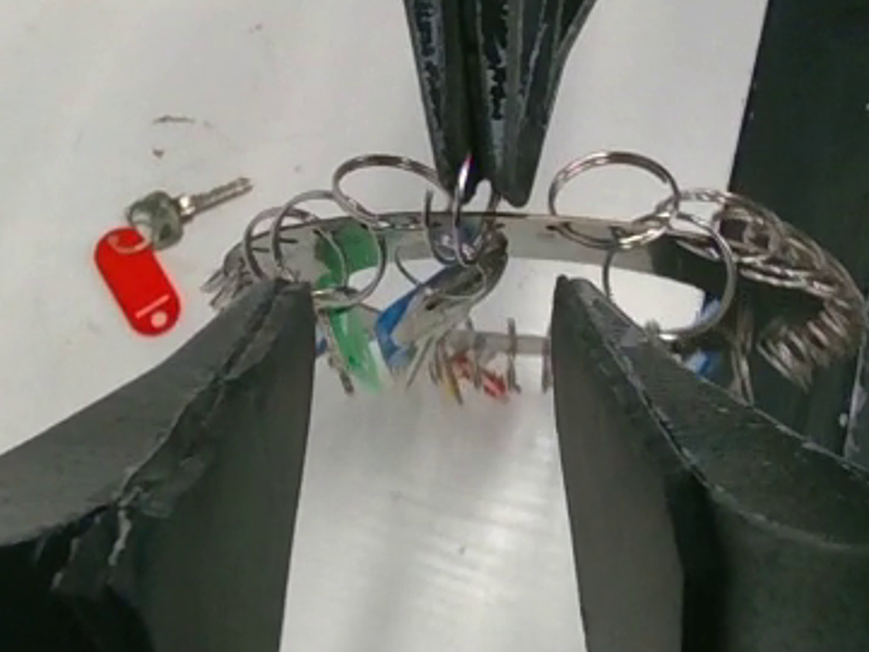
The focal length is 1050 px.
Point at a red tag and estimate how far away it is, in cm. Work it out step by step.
Pixel: (123, 258)
Edge pixels: (109, 231), (166, 330)
Size in pixels = sqrt((166 - 109)^2 + (330 - 231)^2) = 114 px
True size: about 4.7 cm
Distance = focal length * true size / size in pixels = 1050 * 4.7 / 114 = 43.3 cm
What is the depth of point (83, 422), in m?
0.093
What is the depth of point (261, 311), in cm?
12.6
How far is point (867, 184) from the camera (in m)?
0.422
